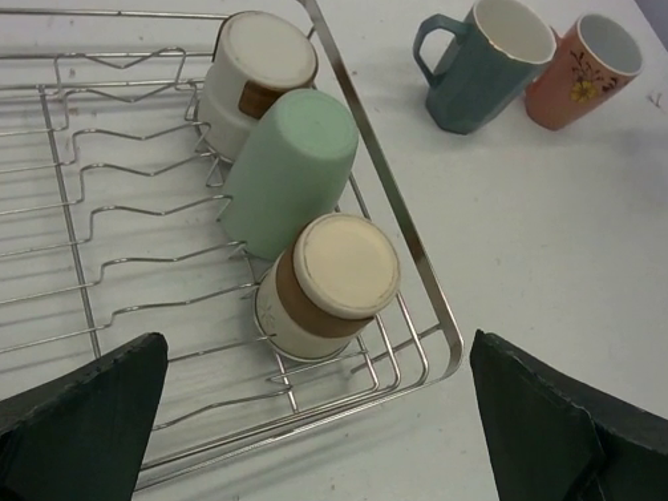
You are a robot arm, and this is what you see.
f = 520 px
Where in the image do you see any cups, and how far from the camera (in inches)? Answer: x=307, y=283, 11.1 in
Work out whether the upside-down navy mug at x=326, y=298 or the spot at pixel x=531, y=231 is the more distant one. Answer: I can't find the upside-down navy mug in this picture.
